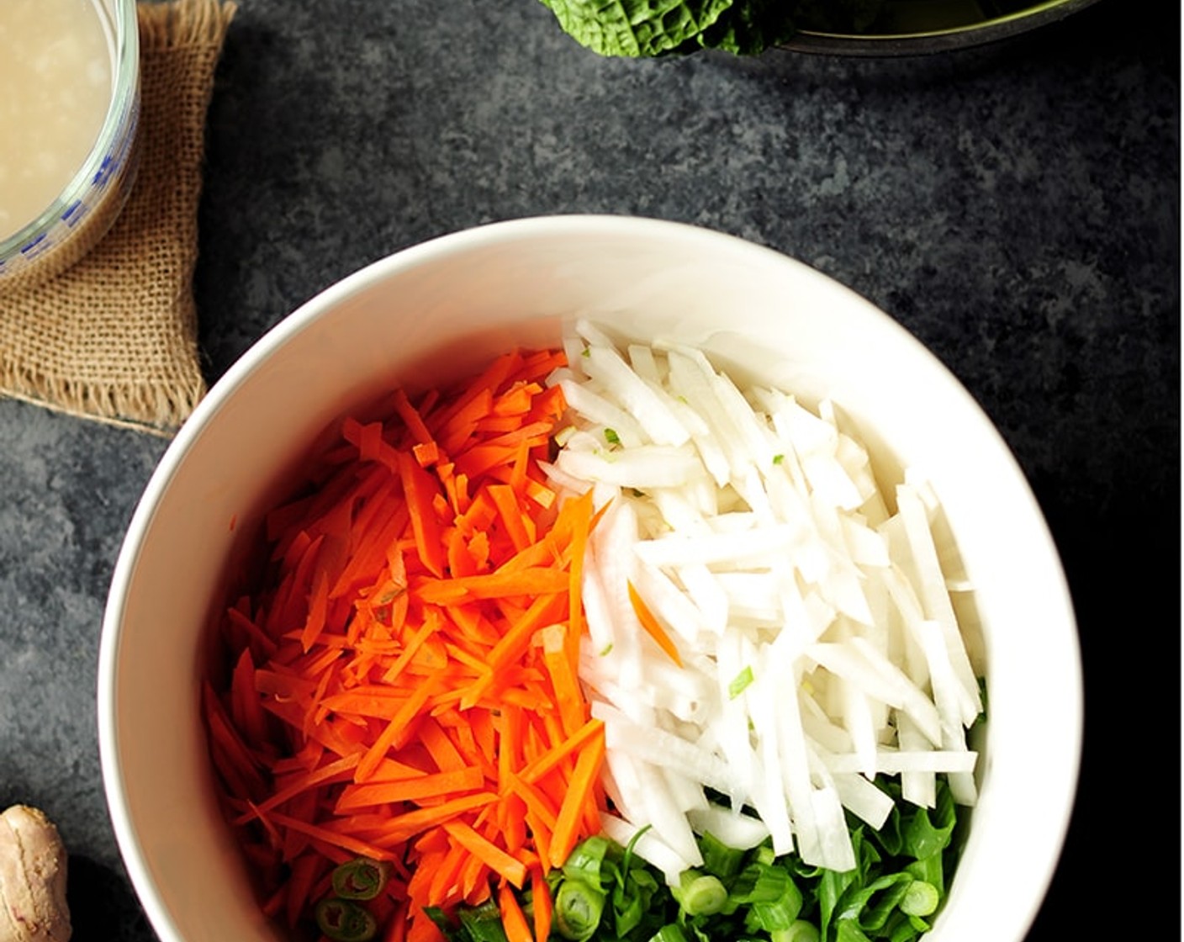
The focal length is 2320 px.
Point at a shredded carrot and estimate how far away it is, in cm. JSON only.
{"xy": [652, 626], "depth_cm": 49.6}
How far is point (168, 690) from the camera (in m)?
0.490
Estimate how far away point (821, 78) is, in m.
0.564
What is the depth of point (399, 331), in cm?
50.2
